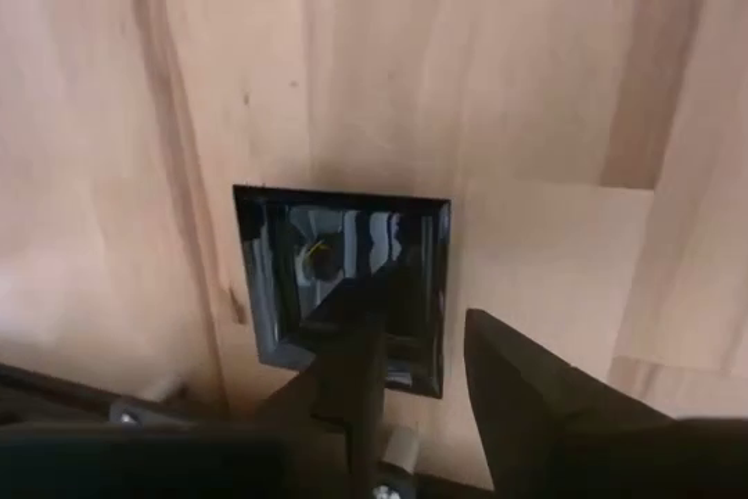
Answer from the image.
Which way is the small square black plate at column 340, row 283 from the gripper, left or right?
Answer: left
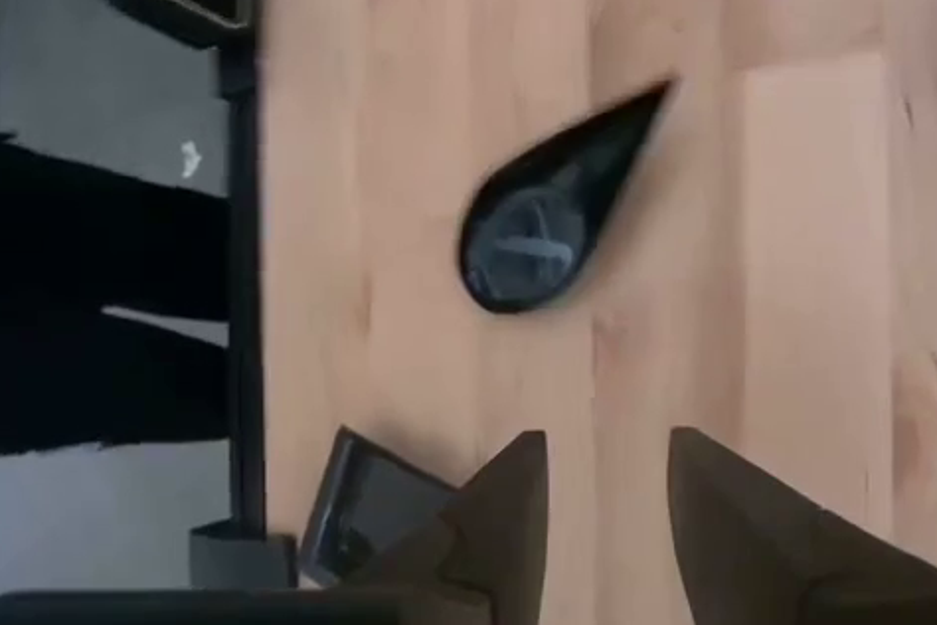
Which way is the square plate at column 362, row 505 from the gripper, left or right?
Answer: left
